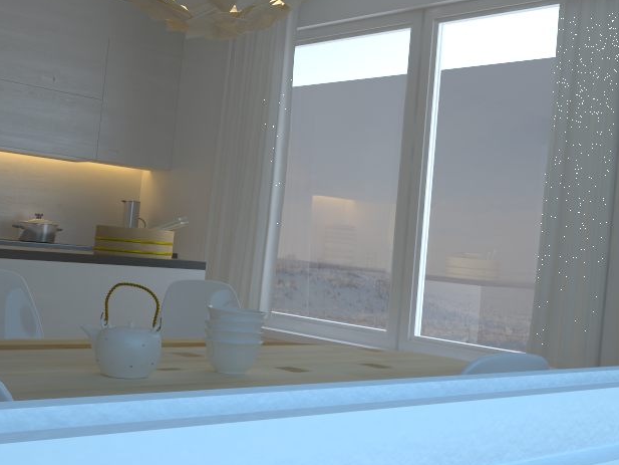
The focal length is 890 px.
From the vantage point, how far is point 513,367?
1525mm

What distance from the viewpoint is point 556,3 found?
4307 mm

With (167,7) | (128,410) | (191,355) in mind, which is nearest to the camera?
(128,410)

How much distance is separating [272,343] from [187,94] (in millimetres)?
3860

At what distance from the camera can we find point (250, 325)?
7.31 ft

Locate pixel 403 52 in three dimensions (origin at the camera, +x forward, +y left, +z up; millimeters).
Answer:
(5077, -546, 1040)

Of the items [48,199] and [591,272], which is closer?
[591,272]

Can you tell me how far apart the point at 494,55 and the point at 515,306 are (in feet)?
4.32

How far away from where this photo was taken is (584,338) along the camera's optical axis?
3818mm

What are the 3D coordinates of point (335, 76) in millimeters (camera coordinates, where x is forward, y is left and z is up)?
(5495, -163, 969)

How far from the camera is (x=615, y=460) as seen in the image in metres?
0.40

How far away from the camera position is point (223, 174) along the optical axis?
19.7 feet

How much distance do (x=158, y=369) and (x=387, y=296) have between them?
9.54ft

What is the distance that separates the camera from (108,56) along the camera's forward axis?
20.5 feet

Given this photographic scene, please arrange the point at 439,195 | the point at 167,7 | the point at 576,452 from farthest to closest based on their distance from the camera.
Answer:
the point at 439,195
the point at 167,7
the point at 576,452

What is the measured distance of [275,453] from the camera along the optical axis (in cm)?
29

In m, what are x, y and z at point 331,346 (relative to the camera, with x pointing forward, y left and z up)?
(3.06, -0.08, -0.39)

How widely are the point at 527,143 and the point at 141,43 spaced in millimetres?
3184

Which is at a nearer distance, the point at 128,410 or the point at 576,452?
the point at 128,410

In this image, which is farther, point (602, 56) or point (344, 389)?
point (602, 56)

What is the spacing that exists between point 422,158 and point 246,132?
4.67ft

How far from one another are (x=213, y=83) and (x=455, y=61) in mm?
2128

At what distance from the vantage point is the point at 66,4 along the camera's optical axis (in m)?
6.01
